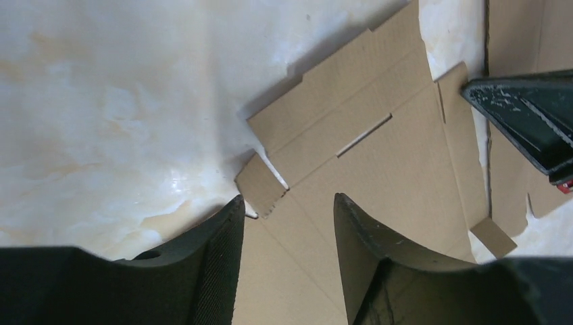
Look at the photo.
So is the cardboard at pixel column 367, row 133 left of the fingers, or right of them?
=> right
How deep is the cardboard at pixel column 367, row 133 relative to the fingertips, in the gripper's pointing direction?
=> 7 cm
